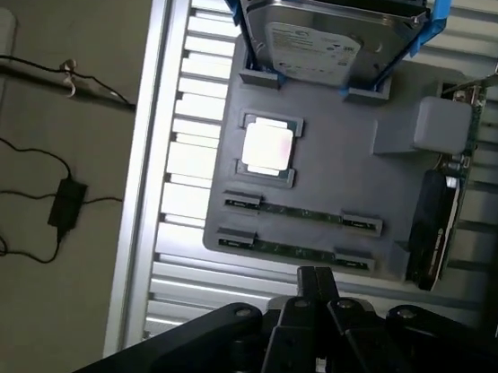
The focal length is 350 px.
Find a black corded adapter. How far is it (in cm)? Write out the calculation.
Position in the image: (70, 193)
Endpoints: (57, 236), (75, 180)
Size in pixels = sqrt((75 - 57)^2 + (236 - 180)^2) = 59 px
Real size: about 20.5 cm
Depth = focal length * real size / size in pixels = 350 * 20.5 / 59 = 121.6 cm
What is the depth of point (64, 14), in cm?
115.7
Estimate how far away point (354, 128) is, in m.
0.329
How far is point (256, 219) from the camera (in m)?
0.334
